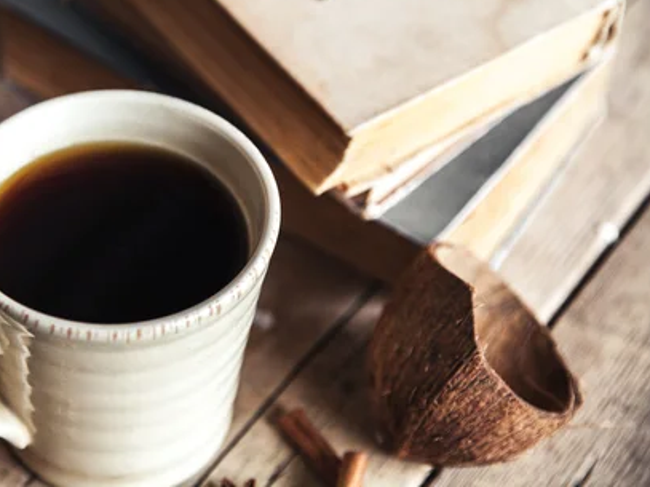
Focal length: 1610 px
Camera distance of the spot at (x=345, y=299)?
It's roughly 53.8 centimeters from the lens.
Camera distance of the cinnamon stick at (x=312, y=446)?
It's roughly 49.8 centimeters from the lens.
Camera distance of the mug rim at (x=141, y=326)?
It's roughly 41.6 centimeters from the lens.
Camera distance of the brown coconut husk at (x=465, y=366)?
It's roughly 45.8 centimeters from the lens.
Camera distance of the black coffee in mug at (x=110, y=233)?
It's roughly 47.9 centimeters from the lens.
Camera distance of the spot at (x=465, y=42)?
It's roughly 51.3 centimeters from the lens.
